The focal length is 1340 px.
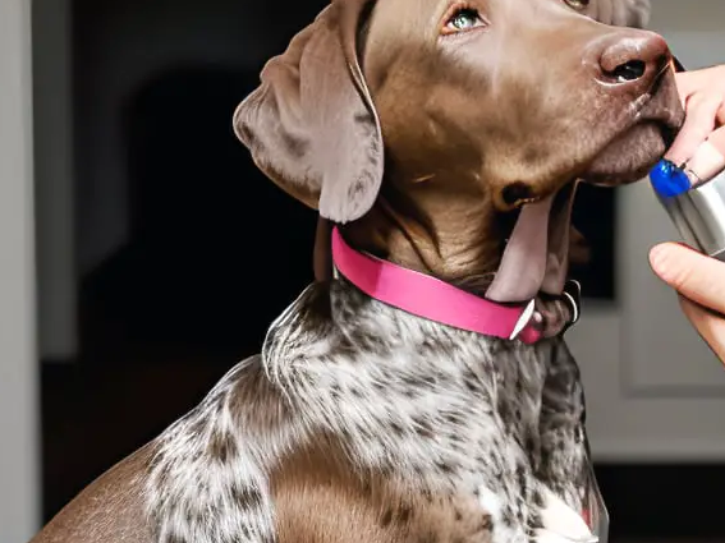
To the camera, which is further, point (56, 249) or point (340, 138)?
point (56, 249)

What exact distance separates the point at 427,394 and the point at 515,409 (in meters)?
0.09

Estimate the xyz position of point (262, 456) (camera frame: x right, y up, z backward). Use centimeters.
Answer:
(-10, -18, -131)

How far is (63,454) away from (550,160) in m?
2.21

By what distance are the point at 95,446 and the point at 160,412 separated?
0.17 metres

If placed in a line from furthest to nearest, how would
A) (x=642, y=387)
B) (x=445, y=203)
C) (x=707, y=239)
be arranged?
(x=642, y=387) → (x=445, y=203) → (x=707, y=239)

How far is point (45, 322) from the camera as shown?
316 cm

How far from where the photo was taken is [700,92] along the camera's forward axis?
1235 mm

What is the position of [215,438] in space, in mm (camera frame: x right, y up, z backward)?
(-146, -168, -1354)

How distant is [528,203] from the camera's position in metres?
1.27

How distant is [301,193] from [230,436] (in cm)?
26

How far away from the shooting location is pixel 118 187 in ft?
10.4

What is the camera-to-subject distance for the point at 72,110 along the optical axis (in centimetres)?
312

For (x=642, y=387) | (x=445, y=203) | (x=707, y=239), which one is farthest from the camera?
(x=642, y=387)

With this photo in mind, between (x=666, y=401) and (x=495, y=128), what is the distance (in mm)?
1897

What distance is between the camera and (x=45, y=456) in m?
3.09

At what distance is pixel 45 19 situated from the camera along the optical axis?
3057 millimetres

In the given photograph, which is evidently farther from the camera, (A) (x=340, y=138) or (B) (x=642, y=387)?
(B) (x=642, y=387)

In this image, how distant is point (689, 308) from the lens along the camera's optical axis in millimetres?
1114

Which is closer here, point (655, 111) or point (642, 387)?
point (655, 111)

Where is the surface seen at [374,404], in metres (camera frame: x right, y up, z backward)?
(0.01, -0.13, -1.28)

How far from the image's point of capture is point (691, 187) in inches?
43.9

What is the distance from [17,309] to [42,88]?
1.68 feet
